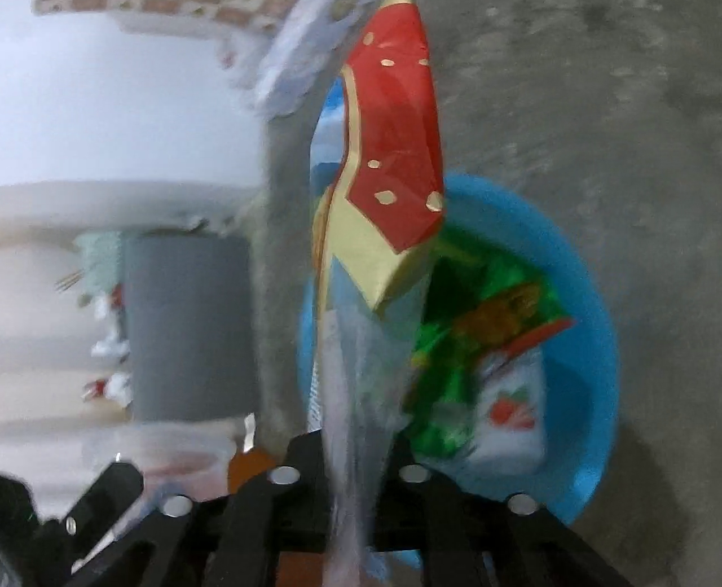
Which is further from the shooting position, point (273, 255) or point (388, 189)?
point (273, 255)

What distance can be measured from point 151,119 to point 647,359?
118.1 cm

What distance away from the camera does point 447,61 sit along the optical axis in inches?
17.76

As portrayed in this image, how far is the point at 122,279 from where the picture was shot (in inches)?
32.05

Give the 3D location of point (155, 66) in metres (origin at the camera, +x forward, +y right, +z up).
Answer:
(0.791, -0.635, 0.740)

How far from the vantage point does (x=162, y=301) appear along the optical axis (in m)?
0.868

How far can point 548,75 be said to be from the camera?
1.058 ft

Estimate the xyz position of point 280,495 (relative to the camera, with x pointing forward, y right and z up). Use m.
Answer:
(0.072, -0.019, -0.048)

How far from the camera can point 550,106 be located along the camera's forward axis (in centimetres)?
32.7

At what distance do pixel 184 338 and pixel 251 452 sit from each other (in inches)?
16.79

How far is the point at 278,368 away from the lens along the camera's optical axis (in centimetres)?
88.7

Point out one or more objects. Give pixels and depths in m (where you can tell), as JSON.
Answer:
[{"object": "printed bag", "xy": [389, 176], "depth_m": 0.073}, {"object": "basket", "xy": [581, 312]}, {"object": "green wrapper", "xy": [474, 319]}]

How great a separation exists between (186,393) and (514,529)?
999mm

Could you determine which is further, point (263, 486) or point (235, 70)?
point (235, 70)

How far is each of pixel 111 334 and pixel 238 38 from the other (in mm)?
923

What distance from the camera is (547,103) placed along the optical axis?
13.01 inches

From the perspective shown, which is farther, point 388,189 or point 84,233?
point 84,233

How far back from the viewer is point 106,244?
0.815 m
